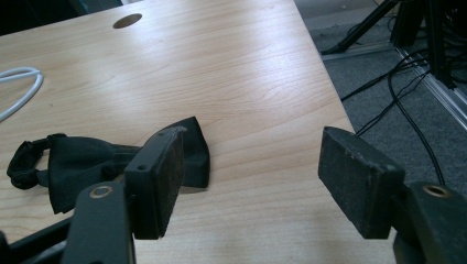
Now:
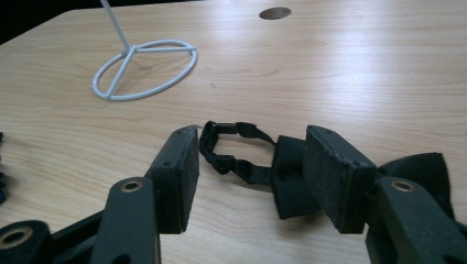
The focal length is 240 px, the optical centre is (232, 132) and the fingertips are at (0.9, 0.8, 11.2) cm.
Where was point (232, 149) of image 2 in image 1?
[45, 162]
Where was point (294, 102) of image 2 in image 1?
[118, 102]
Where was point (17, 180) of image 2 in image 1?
out of view
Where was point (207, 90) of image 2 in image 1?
[44, 111]
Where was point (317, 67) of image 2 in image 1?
[148, 64]
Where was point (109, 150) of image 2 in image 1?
out of view
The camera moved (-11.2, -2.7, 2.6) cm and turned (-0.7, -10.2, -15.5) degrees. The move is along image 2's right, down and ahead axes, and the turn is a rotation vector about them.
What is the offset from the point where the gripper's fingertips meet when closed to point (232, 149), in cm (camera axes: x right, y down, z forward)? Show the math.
Same point in image 1: (45, 162)
Lens distortion: small
Corrected for the turn = (45, 162) rotated by (0.7, 10.2, 15.5) degrees = (105, 116)
Shift in x = 105 − 232 = -127 px
Pixels from centre = 105 − 232 = -127 px
Depth = (focal length × move right − pixels from centre × move ahead) ÷ shift = (240 × (-11.2) − (-127) × 2.6) ÷ (-127) = (-2688 − (-330.2)) ÷ (-127) = -2357.8 ÷ (-127) = 18.6 cm
Right of the camera = (x − centre x) × depth ÷ focal length = (232 − 232) × 18.6 ÷ 240 = 0.0 cm
Down from the camera = (y − centre y) × depth ÷ focal length = (149 − 132) × 18.6 ÷ 240 = 1.3 cm
Offset = (right, down, depth) − fingertips = (0.0, 1.3, 18.6) − (0.9, 0.8, 11.2) = (-0.9, 0.5, 7.4) cm
Between the fingers? no
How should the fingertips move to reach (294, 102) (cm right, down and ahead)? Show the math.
Same point in image 1: (118, 102)
Lens distortion: small
Corrected for the turn = (118, 102) rotated by (0.7, 10.2, 15.5) degrees = (178, 79)
Shift in x = 178 − 294 = -116 px
Pixels from centre = 178 − 232 = -54 px
Depth = (focal length × move right − pixels from centre × move ahead) ÷ shift = (240 × (-11.2) − (-54) × 2.6) ÷ (-116) = (-2688 − (-140.4)) ÷ (-116) = -2547.6 ÷ (-116) = 22.0 cm
Right of the camera = (x − centre x) × depth ÷ focal length = (294 − 232) × 22.0 ÷ 240 = 5.7 cm
Down from the camera = (y − centre y) × depth ÷ focal length = (102 − 132) × 22.0 ÷ 240 = -2.8 cm
Offset = (right, down, depth) − fingertips = (5.7, -2.8, 22.0) − (0.9, 0.8, 11.2) = (4.8, -3.6, 10.8) cm
Between the fingers? no
